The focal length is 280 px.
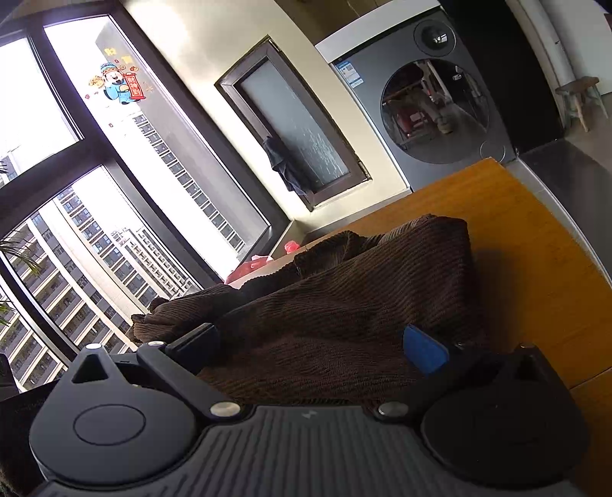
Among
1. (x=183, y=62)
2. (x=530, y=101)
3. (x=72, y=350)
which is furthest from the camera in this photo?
(x=183, y=62)

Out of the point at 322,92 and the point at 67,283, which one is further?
the point at 322,92

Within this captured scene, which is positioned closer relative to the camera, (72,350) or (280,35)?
(72,350)

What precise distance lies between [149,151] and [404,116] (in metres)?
1.230

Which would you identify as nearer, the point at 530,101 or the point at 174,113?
the point at 530,101

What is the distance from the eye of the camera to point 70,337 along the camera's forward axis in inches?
27.27

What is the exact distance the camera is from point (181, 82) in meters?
1.364

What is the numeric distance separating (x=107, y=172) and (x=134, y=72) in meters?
0.756

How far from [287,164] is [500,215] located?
1419mm

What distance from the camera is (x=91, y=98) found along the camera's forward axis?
92.3 cm

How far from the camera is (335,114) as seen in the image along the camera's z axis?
1280mm

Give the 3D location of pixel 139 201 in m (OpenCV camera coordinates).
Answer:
(-0.724, -0.254, 1.041)

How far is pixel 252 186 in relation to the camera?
165.8 centimetres

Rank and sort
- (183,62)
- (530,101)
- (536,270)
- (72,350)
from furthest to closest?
1. (183,62)
2. (530,101)
3. (72,350)
4. (536,270)

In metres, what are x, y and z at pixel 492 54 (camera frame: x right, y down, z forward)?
(0.785, -0.895, 0.794)

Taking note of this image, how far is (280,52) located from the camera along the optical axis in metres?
1.138

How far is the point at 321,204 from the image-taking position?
1.636 metres

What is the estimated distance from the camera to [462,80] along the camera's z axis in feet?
2.999

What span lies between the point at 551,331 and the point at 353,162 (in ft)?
4.733

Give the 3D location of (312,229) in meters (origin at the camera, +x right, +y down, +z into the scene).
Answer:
(0.017, -0.199, 1.759)

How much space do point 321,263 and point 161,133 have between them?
148.3cm

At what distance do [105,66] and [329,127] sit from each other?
1335 mm

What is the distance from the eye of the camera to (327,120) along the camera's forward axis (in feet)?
4.346
